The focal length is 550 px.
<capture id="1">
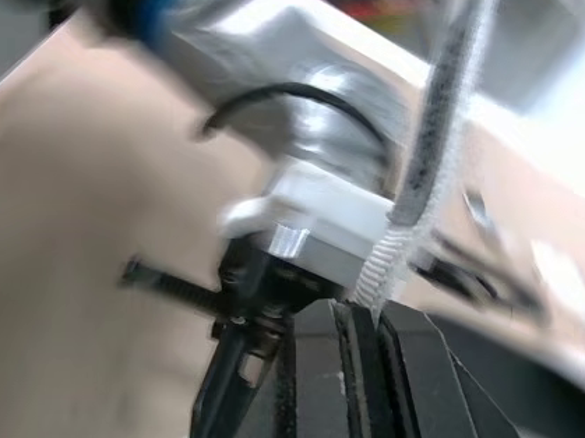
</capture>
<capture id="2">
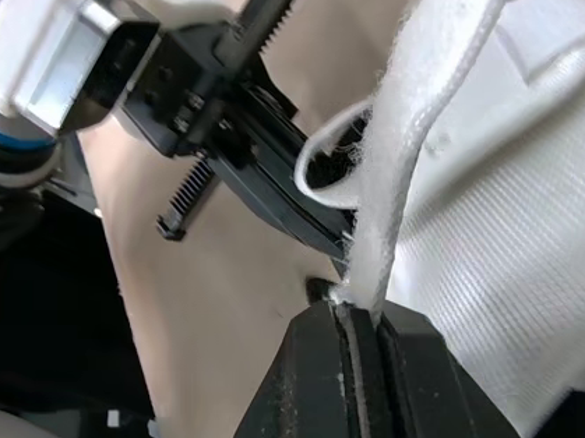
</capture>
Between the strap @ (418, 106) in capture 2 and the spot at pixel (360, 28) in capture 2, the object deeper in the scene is the spot at pixel (360, 28) in capture 2.
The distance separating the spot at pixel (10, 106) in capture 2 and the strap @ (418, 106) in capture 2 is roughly one hundred twenty-seven millimetres.
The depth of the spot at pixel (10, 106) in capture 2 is one hundred fifty-six millimetres.
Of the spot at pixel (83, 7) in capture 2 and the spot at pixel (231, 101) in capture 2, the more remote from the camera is the spot at pixel (231, 101) in capture 2.
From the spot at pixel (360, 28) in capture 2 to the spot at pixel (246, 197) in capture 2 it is one hundred eight millimetres.
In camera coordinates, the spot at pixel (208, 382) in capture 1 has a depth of one hundred eighty-four millimetres.
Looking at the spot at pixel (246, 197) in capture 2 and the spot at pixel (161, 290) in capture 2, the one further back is the spot at pixel (161, 290) in capture 2.
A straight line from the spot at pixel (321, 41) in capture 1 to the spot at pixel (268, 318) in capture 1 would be one hundred thirty-four millimetres long.
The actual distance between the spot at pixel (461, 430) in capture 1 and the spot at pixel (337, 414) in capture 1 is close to fourteen millimetres.
